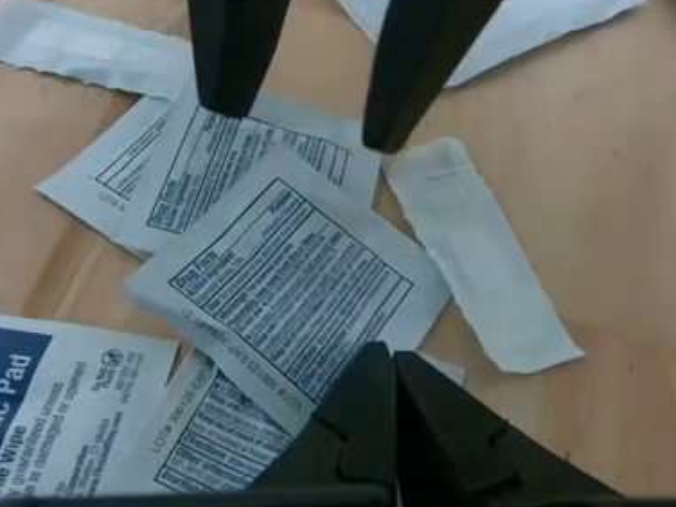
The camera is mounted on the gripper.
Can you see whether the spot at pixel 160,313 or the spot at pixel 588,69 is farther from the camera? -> the spot at pixel 588,69
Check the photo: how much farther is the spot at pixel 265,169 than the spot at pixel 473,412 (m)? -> approximately 0.056 m
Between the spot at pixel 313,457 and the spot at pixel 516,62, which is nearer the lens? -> the spot at pixel 313,457
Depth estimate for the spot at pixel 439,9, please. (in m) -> approximately 0.082 m
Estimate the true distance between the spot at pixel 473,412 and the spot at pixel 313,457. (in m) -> approximately 0.025 m
